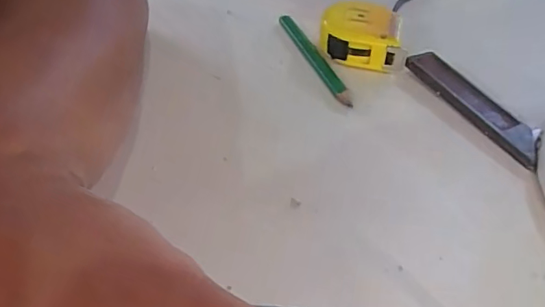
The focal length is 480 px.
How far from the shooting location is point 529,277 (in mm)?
231

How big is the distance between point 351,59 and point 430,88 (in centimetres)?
6.5

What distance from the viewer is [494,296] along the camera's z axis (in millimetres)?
226

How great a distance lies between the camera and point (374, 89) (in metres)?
0.36

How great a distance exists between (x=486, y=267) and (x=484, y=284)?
10mm

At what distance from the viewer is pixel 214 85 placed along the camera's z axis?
0.36 m

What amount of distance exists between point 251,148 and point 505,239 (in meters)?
0.16

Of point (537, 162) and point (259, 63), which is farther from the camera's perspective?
point (259, 63)

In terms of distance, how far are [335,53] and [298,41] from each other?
0.04 m

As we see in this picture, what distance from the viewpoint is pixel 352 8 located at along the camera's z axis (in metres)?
0.38

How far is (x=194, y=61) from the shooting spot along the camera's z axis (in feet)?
1.26

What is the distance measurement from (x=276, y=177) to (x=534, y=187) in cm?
15.5

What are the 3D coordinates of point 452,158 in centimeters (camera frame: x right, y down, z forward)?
(11.6, 0.3, 30.1)

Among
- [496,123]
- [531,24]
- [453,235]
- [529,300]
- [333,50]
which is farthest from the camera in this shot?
[531,24]

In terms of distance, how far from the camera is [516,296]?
0.23 m

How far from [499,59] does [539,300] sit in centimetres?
35.2

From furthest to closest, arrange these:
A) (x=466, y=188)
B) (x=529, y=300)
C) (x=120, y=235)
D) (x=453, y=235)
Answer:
(x=466, y=188) → (x=453, y=235) → (x=529, y=300) → (x=120, y=235)

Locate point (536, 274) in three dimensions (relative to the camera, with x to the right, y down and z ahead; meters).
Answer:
(0.135, 0.062, 0.231)

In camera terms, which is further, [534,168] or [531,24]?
[531,24]

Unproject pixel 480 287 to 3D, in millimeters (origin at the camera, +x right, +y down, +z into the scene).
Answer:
(103, 67, 229)

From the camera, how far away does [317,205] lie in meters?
0.27

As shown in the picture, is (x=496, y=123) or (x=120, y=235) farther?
(x=496, y=123)

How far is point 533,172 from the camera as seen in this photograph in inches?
11.13
